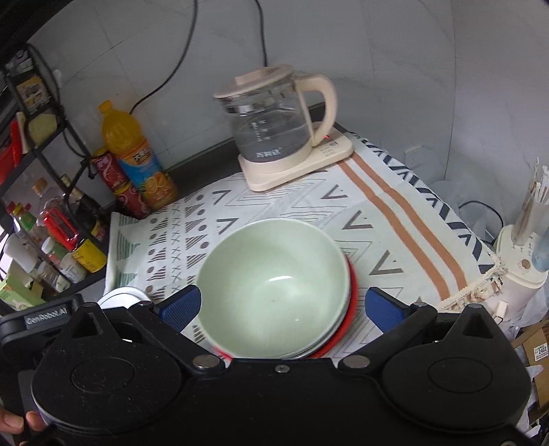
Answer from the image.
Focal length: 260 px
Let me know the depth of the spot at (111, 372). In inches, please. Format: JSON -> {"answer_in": 1.7}
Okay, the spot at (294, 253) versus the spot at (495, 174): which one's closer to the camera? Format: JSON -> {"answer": "spot at (294, 253)"}
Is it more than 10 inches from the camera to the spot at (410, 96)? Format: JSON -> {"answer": true}
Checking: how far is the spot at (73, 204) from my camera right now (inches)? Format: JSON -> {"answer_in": 15.1}
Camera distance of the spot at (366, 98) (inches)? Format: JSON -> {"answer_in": 24.6}
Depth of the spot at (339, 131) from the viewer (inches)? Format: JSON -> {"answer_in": 20.0}
